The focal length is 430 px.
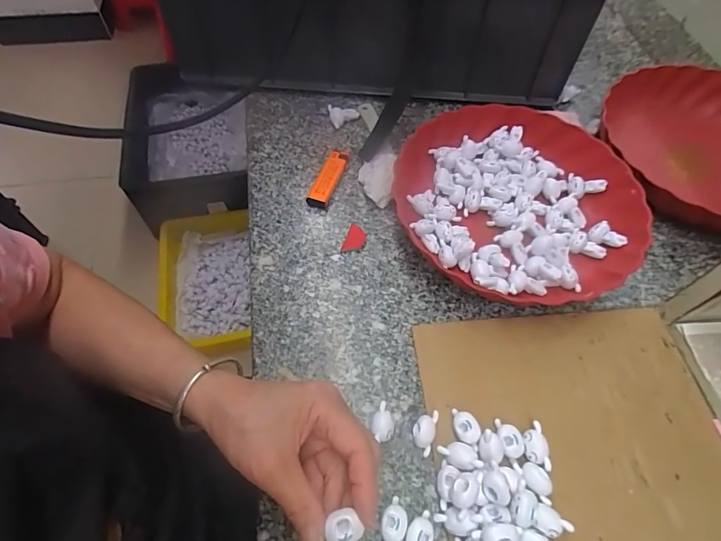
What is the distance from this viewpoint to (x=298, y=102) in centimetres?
56.8

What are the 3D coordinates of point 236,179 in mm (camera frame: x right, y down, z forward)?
(-352, -257, 1223)

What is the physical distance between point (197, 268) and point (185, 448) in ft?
3.10

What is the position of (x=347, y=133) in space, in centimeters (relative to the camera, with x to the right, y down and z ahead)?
(-1.7, -17.2, 53.9)

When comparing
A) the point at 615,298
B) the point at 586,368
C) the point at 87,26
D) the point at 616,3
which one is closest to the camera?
the point at 586,368

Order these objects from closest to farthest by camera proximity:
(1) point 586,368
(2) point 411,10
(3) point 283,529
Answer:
(3) point 283,529
(1) point 586,368
(2) point 411,10

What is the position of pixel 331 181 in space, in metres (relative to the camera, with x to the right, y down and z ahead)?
(-0.032, -0.097, 0.475)

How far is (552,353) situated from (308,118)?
1.301ft

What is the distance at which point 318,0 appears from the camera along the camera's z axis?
18.68 inches

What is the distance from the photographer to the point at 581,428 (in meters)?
0.35

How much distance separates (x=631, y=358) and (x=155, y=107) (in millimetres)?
1579

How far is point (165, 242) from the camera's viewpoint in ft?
4.12

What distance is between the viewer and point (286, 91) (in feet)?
1.89

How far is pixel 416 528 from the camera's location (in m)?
0.30

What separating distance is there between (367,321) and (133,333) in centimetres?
19.4

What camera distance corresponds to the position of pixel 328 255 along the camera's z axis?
1.441ft

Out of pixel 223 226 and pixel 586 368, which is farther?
pixel 223 226

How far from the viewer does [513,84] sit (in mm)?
542

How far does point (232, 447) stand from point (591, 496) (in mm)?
267

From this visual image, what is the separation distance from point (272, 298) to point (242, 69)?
0.35m

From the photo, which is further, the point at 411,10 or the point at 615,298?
the point at 411,10

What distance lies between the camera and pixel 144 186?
4.038 ft

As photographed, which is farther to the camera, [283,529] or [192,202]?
[192,202]
